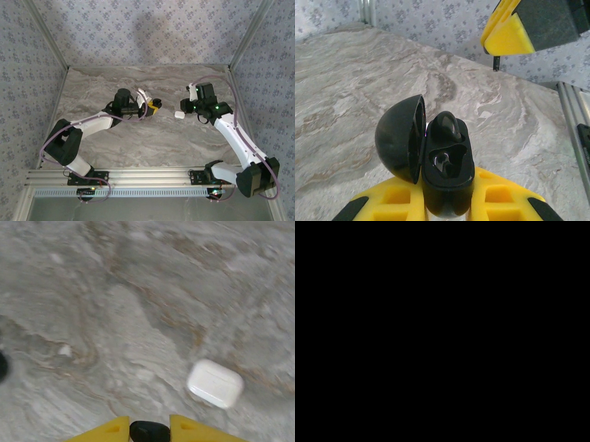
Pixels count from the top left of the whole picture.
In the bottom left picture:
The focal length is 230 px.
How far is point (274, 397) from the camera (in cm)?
26.0
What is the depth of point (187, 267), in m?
0.336
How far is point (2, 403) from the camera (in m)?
0.356
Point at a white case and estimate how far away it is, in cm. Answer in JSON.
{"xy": [216, 384], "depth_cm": 26.2}
